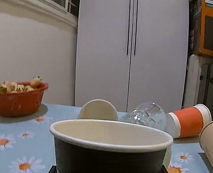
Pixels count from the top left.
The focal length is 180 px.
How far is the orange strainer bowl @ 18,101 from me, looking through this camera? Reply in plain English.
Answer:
Looking through the camera, the orange strainer bowl @ 18,101 is about 0.41 m away.
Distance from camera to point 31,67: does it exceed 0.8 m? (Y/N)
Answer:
Y.
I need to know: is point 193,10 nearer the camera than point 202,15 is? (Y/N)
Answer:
N.
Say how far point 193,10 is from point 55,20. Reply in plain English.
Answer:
From point 193,10 to point 55,20 it is 1.17 m.
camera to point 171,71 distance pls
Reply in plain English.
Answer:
Point 171,71 is at a depth of 1.55 m.
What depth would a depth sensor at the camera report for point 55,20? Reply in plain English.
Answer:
By my estimate, point 55,20 is 1.29 m from the camera.
